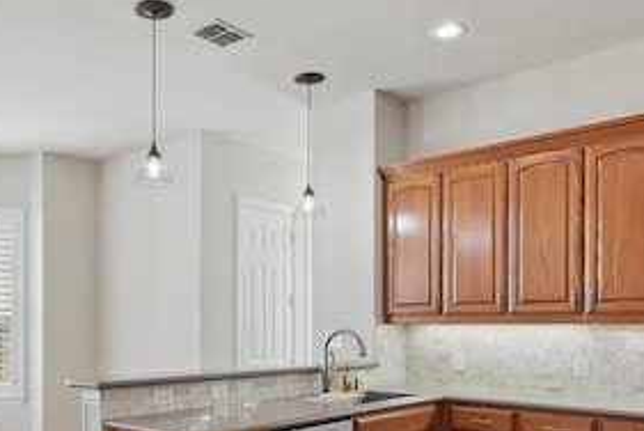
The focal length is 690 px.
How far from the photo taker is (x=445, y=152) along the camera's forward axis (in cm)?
470

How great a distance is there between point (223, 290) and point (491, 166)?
2.52 metres

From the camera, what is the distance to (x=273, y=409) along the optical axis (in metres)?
3.35

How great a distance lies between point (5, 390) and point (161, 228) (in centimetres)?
213

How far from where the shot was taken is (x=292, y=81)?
4.62m

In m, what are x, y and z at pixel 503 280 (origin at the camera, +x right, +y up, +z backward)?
(1.04, -0.40, -4.18)

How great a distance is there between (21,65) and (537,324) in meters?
3.44

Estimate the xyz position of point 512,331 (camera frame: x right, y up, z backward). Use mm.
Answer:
(1162, -739, -4399)

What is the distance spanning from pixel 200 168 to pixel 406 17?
2524 mm

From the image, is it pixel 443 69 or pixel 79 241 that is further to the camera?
pixel 79 241

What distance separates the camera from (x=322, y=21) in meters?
3.76

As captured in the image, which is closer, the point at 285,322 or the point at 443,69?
the point at 443,69

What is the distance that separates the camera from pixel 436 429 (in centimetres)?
398

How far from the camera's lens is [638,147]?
3860 millimetres

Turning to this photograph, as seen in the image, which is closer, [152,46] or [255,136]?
[152,46]

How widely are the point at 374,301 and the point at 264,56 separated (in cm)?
166

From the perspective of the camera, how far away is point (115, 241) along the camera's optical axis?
6.38 meters

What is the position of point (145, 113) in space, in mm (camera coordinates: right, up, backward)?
(-1346, 749, -5250)

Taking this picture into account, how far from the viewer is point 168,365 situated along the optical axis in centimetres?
574

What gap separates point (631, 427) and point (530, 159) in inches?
61.7

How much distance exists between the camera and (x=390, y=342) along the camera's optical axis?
4622mm
